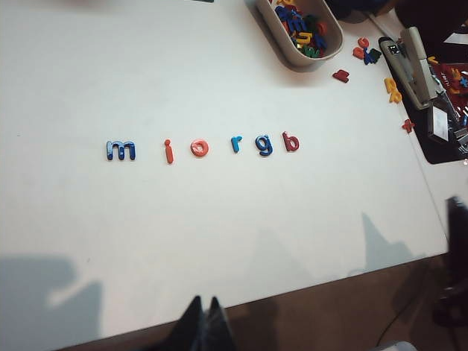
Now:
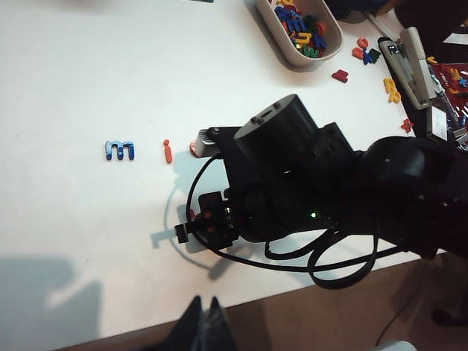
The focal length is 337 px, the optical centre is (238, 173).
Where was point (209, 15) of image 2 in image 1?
[210, 15]
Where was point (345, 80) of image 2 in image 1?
[346, 80]
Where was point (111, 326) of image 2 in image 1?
[111, 326]
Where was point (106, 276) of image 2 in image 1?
[106, 277]
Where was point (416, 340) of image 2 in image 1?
[417, 341]
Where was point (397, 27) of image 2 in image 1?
[398, 27]
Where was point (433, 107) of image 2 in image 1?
[434, 107]
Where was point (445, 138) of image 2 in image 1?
[446, 139]
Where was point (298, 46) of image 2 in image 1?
[299, 46]
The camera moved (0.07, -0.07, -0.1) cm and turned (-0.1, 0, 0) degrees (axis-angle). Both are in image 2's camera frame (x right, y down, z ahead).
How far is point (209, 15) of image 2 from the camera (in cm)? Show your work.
Match in image 1: (210, 15)
Lens distortion: small
Corrected for the turn = (210, 15) rotated by (0.1, 0, 0) degrees = (210, 14)
Disparity in x = 210 − 209 = 1 px, too small to triangulate
Depth by eye ≈ 57.1 cm
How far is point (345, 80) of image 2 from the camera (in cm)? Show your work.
Match in image 1: (346, 80)
Lens distortion: small
Corrected for the turn = (346, 80) rotated by (0.1, 0, 0) degrees = (346, 79)
Disparity in x = 346 − 345 = 1 px, too small to triangulate
Depth by eye ≈ 63.4 cm
